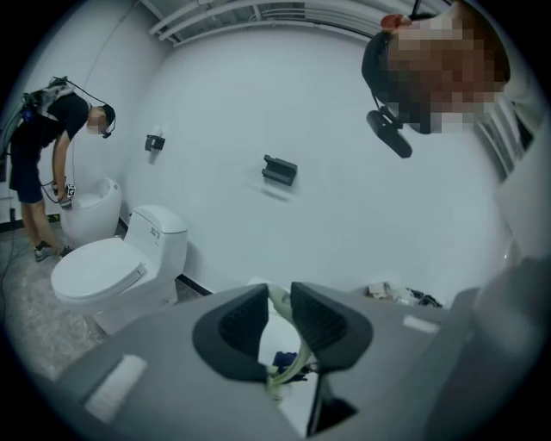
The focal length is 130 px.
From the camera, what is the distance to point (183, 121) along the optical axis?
2.454 ft

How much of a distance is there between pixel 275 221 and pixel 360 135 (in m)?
0.702

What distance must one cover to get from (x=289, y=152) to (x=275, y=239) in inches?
19.56

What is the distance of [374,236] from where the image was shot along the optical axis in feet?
2.108

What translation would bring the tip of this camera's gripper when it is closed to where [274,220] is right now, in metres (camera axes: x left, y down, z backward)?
(0.032, -0.044, -0.614)

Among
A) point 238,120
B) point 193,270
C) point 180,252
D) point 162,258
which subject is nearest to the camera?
point 162,258

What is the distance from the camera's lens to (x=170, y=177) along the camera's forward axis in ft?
2.680

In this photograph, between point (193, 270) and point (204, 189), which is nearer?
point (204, 189)

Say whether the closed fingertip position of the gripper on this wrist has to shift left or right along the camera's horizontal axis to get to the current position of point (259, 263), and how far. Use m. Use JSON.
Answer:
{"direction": "left", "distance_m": 0.124}

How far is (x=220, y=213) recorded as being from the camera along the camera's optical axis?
30.39 inches

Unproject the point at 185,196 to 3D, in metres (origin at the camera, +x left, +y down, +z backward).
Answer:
(0.665, -0.161, -0.806)

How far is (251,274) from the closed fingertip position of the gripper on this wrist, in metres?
0.761

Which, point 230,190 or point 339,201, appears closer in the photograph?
point 339,201

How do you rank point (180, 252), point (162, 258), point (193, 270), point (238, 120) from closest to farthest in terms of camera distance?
point (162, 258) < point (180, 252) < point (238, 120) < point (193, 270)

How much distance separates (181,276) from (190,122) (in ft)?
4.069

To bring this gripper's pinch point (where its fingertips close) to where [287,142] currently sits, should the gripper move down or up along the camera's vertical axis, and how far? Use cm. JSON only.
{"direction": "up", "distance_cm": 48.3}

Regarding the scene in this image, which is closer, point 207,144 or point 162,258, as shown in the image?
point 162,258

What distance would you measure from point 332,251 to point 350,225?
0.180 m

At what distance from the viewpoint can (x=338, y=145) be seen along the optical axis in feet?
2.034

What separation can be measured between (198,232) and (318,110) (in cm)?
109.9

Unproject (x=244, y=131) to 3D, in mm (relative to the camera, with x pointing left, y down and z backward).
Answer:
(204, -536, -689)

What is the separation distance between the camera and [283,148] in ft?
2.195

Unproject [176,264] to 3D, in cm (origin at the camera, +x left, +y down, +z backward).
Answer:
(58.6, 26.2, -60.7)

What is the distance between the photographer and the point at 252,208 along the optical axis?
28.99 inches

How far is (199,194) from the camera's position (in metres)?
0.784

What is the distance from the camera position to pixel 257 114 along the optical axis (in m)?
0.663

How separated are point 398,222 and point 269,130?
0.936m
